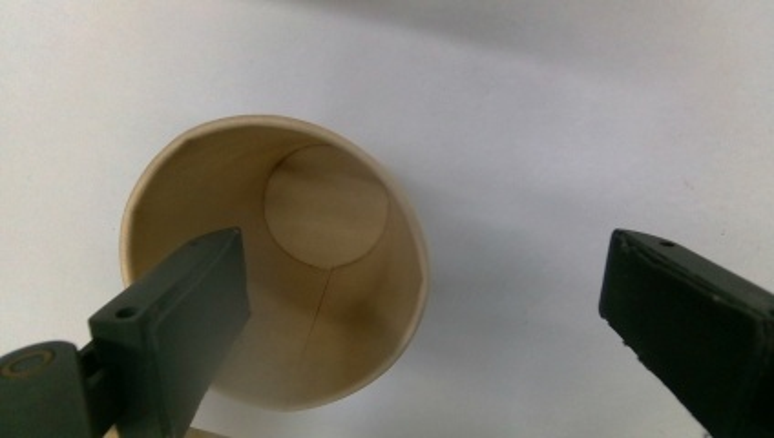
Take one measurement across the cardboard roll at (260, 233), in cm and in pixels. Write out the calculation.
Real size ≈ 7.2 cm
Opposite edges: (178, 137), (381, 374)
Size in pixels = sqrt((381 - 178)^2 + (374 - 137)^2) = 312 px
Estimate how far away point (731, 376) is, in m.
0.064
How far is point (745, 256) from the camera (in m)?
0.176
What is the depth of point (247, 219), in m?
0.153
